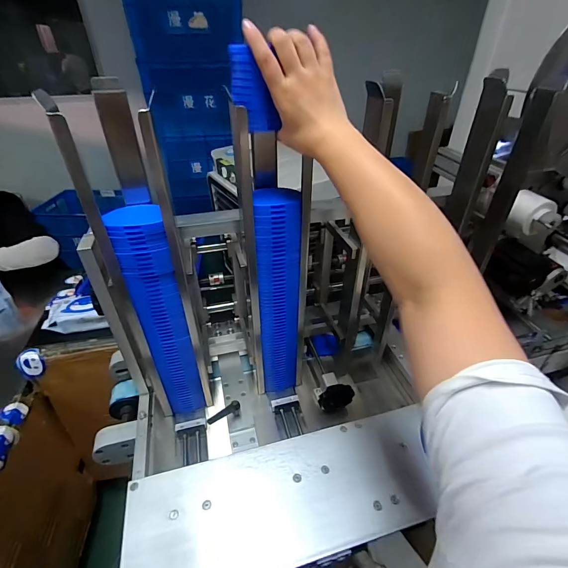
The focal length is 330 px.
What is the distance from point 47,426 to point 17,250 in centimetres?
72.8

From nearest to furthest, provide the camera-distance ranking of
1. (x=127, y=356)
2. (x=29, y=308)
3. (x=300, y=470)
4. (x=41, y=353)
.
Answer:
(x=300, y=470)
(x=127, y=356)
(x=41, y=353)
(x=29, y=308)

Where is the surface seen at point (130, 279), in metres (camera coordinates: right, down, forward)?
(-0.227, -0.006, 0.483)

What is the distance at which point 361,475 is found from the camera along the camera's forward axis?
0.54 meters

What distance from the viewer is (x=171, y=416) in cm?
68.7

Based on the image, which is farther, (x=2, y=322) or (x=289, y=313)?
(x=2, y=322)

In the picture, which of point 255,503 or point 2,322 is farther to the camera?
point 2,322

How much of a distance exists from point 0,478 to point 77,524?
1.559 ft

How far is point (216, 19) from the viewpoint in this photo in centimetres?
202.1

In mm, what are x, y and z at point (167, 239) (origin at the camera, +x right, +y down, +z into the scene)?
(-164, -63, 464)

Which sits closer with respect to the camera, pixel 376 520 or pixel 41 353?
pixel 376 520

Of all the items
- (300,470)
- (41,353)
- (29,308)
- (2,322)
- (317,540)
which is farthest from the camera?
(29,308)

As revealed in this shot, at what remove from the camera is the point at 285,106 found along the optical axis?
0.37 meters

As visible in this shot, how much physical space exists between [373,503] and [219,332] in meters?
0.46

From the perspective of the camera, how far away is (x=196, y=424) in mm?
654

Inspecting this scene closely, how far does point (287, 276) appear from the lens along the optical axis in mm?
550

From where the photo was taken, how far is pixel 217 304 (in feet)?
2.47

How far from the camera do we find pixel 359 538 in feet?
1.62

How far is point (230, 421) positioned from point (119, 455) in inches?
9.80

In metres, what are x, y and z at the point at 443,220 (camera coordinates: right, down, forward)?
(0.150, -0.060, 0.307)

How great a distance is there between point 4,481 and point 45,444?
18.0cm

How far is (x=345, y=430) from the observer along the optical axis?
60.4 centimetres
